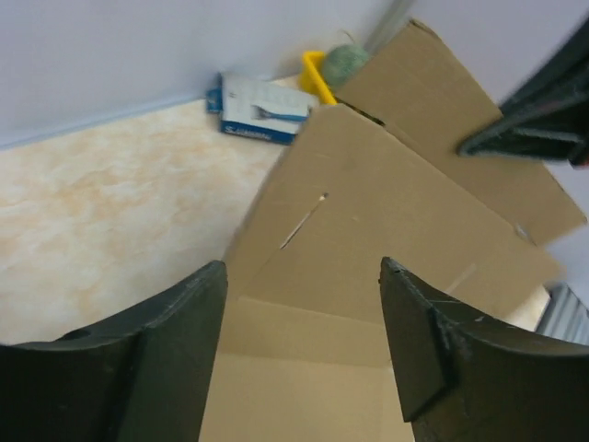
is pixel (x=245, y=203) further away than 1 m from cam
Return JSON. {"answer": false}
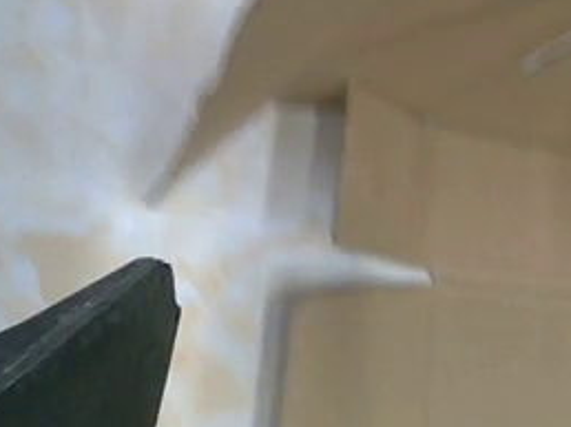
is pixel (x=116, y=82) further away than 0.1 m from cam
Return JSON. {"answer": true}
